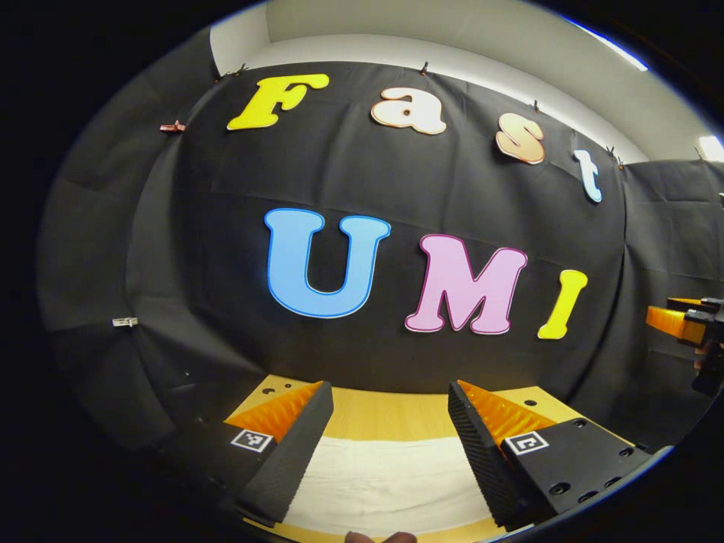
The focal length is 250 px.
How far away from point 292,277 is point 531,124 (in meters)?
0.97

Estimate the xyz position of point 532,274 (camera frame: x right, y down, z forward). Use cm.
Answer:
(53.7, 0.8, 62.9)

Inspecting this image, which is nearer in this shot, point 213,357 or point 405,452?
point 405,452

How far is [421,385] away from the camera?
2.370 feet

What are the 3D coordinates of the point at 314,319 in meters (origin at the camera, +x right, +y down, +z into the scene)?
(-0.136, 0.153, 0.666)

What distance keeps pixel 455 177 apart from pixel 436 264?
27.8cm

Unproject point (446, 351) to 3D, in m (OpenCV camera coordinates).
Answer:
(0.257, 0.287, 0.682)

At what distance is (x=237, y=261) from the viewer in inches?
24.33

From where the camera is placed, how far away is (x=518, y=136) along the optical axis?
548mm

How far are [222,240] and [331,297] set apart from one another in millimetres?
364

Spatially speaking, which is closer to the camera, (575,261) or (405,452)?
(405,452)

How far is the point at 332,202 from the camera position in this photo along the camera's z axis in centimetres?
57.9

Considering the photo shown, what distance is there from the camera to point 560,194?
1.876 feet

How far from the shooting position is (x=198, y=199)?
57.5cm

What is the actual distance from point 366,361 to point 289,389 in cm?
30.9

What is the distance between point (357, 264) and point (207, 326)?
1.851 feet

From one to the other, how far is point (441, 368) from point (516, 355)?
0.29 metres

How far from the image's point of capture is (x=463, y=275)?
617 mm

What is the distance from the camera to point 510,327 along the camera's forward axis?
0.66 metres

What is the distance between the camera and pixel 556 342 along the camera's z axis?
0.66 m

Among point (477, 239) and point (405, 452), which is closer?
point (405, 452)
